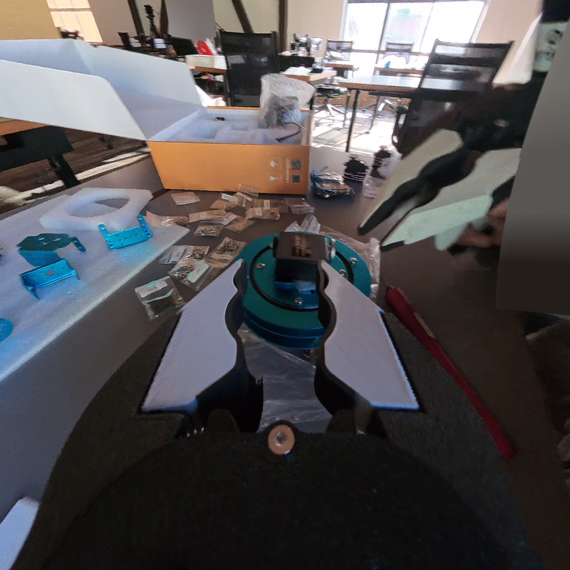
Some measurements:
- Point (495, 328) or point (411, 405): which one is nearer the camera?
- point (411, 405)
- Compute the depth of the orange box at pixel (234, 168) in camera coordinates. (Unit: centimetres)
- ~43.8 centimetres
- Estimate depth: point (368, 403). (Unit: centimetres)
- ~6.3 centimetres
